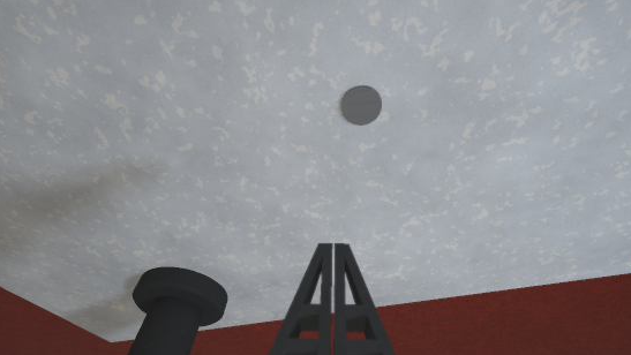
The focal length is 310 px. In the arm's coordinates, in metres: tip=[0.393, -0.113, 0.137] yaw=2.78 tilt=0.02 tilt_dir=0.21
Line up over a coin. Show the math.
Coin: at (361, 105)
Going straight down, the gripper lands at: (339, 99)
Error right in the image ~ 0.012 m
Error up in the image ~ -0.003 m
Image right, in the arm's axes = (cos(yaw), sin(yaw)) = (cos(2.78), sin(2.78)) = (-0.935, 0.354)
Image up, in the arm's axes = (-sin(yaw), cos(yaw)) = (-0.354, -0.935)
Move = error right * image right + error up * image up = 0.012 * (-0.935, 0.354) + (-0.003) * (-0.354, -0.935) = (-0.010, 0.007) m
Target = tip + move = (0.393, -0.113) + (-0.010, 0.007) = (0.383, -0.106) m
Length of the move = sqrt((-0.010)**2 + 0.007**2) = 0.012 m
Lined up already (within 0.02 m)? 0.012 < 0.02, so yes
